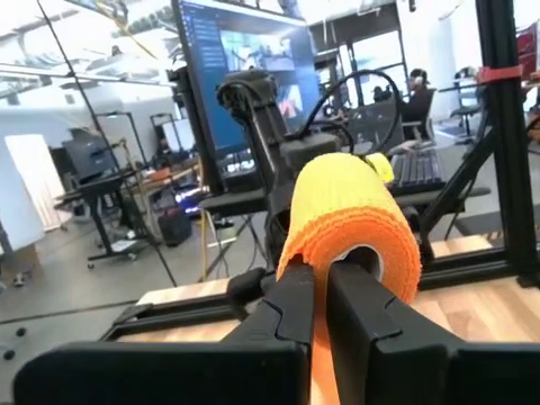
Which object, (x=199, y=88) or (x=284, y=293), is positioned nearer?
(x=284, y=293)

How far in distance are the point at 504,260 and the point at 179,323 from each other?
22.90 inches

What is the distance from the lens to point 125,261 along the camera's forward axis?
13.939 feet

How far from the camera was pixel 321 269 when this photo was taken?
9.3cm

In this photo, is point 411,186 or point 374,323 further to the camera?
point 411,186

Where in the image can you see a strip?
(321,349)

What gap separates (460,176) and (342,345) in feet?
1.764

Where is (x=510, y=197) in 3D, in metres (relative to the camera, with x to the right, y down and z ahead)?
(0.356, -0.008, 0.519)

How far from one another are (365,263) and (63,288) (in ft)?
14.606

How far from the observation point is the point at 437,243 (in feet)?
2.406

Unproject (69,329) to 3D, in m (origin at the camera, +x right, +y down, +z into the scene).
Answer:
(-1.580, 0.998, 2.923)

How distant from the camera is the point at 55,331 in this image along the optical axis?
115.97 inches

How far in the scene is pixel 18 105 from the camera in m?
4.795

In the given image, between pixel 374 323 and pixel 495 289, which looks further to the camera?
pixel 495 289

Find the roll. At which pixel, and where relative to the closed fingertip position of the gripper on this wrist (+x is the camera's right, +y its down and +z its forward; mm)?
(358, 214), offset (9, -17, -8)

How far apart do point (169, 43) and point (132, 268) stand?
10.003 ft

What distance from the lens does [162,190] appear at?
181.76 inches

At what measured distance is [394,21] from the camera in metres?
4.789

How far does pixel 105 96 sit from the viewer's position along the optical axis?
5.031 m
